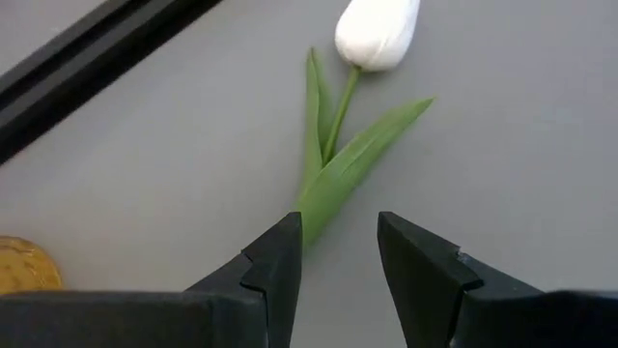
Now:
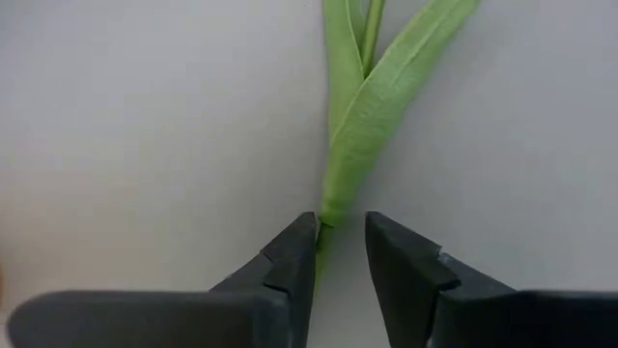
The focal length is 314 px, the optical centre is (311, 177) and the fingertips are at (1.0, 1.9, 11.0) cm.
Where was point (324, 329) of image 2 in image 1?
out of view
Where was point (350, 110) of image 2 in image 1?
[312, 185]
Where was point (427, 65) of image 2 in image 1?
[368, 161]
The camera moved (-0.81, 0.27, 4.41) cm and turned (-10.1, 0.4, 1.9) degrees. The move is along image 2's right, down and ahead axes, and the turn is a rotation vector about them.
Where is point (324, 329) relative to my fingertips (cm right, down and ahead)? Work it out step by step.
In image 1: out of view, so can't triangulate
Depth ≈ 11.4 cm
Right of the camera = (x - centre x) × depth / focal length = (324 - 311) × 11.4 / 314 = 0.5 cm
Down from the camera = (y - centre y) × depth / focal length = (329 - 177) × 11.4 / 314 = 5.5 cm
From the fingertips = (right, down, depth) - fingertips = (0.5, 5.5, 11.4) - (1.0, 1.9, 11.0) = (-0.5, 3.6, 0.4) cm
If I closed now, would that point be between the fingertips? no
